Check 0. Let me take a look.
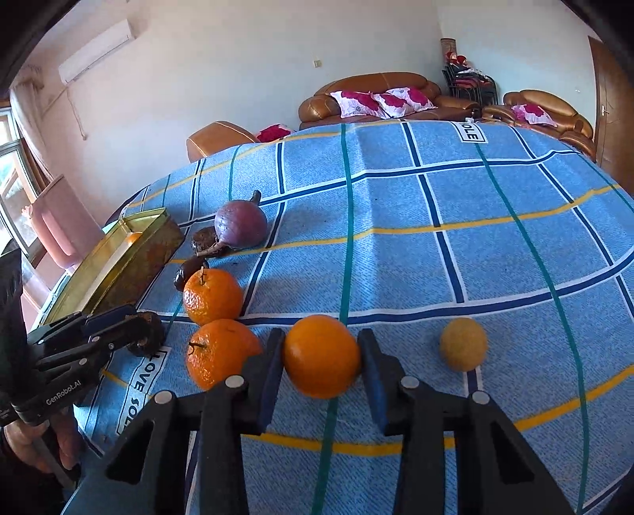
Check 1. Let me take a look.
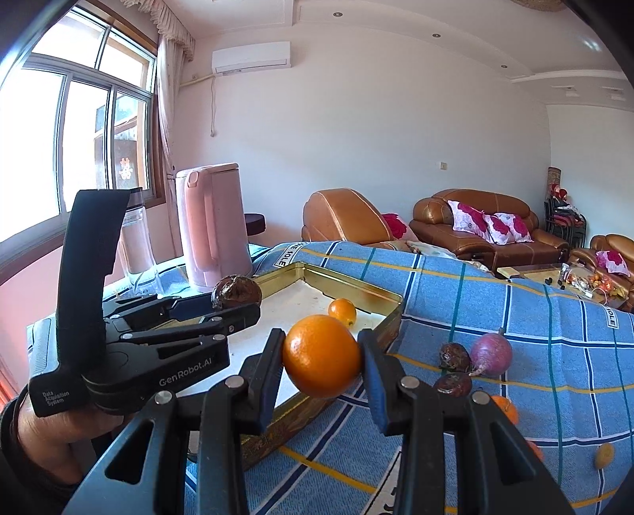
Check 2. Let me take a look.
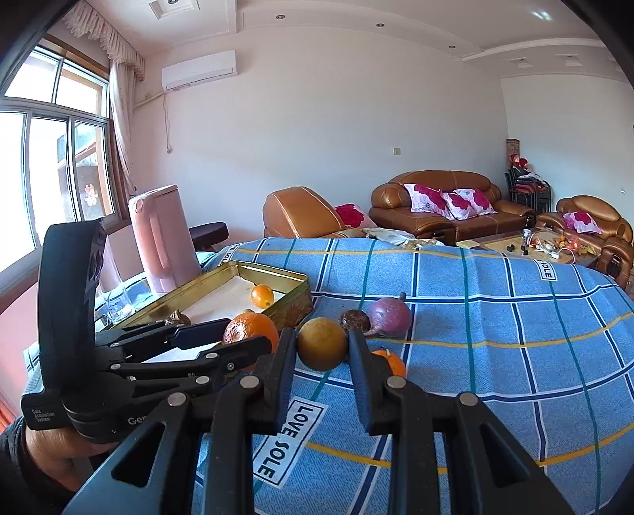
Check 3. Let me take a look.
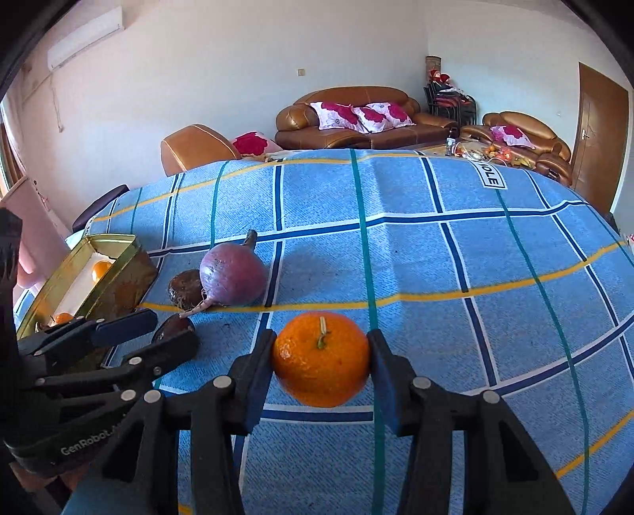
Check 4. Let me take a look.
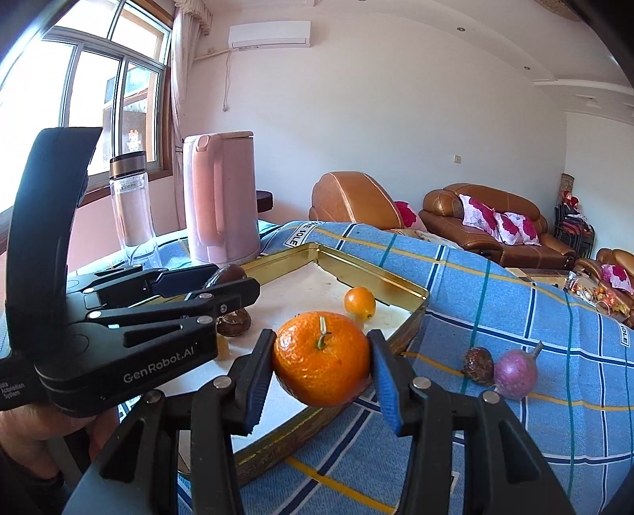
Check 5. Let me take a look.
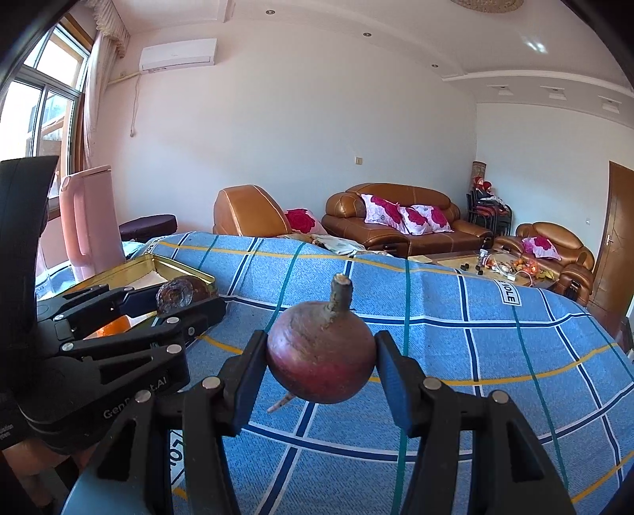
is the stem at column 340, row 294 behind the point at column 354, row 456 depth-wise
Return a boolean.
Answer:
False
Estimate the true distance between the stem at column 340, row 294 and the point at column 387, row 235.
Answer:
Around 2.061 m
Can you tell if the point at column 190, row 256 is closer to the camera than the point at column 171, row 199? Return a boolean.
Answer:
True
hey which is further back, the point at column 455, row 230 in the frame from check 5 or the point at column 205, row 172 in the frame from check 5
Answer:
The point at column 455, row 230 in the frame from check 5
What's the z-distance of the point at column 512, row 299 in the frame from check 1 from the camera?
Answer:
Around 0.261 m
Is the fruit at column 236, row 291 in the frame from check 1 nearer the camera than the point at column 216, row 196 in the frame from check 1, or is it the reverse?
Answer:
The fruit at column 236, row 291 in the frame from check 1
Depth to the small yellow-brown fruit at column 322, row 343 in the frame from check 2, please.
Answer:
Around 0.111 m
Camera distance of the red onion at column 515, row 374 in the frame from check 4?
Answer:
Around 0.160 m
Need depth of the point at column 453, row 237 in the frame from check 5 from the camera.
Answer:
Around 2.466 m
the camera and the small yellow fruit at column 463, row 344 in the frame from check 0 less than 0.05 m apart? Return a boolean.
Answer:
False
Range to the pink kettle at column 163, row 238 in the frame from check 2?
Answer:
Around 0.414 m
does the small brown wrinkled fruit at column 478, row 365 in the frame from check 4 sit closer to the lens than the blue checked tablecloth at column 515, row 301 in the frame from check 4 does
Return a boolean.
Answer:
True
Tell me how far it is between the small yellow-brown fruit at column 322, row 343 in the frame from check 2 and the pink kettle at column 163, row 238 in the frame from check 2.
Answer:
Around 0.449 m
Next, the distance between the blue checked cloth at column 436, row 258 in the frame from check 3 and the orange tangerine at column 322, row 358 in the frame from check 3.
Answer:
Around 0.142 m
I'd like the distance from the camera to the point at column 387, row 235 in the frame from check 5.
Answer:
Around 2.048 m
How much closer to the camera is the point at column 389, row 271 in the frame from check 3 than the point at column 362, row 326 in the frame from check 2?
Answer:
0.099 m
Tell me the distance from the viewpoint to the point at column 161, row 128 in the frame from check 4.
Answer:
Around 1.521 m
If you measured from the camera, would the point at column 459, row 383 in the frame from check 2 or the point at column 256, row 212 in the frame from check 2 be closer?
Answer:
The point at column 459, row 383 in the frame from check 2
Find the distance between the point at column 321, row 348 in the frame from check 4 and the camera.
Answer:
Around 0.094 m
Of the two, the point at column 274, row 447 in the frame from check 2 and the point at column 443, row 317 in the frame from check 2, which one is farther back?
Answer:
The point at column 443, row 317 in the frame from check 2
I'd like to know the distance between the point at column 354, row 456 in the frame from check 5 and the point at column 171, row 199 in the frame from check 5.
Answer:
Around 2.578 m
